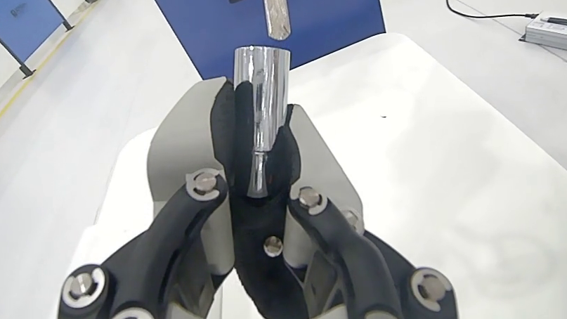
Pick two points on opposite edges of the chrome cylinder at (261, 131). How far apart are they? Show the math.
Physical span ≈ 5.3 cm
Edges: (261, 46), (261, 197)
Span in pixels = 197 − 46 = 151 px
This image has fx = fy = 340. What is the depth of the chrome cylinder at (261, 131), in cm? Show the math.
Distance from the camera = focal length × physical span / span in pixels = 340 × 5.3 / 151 = 11.9 cm
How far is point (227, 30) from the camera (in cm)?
67.2
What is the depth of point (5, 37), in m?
3.862
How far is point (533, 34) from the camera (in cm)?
129.0
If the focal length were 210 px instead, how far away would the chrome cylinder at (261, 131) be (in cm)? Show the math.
Distance from the camera = focal length × physical span / span in pixels = 210 × 5.3 / 151 = 7.4 cm
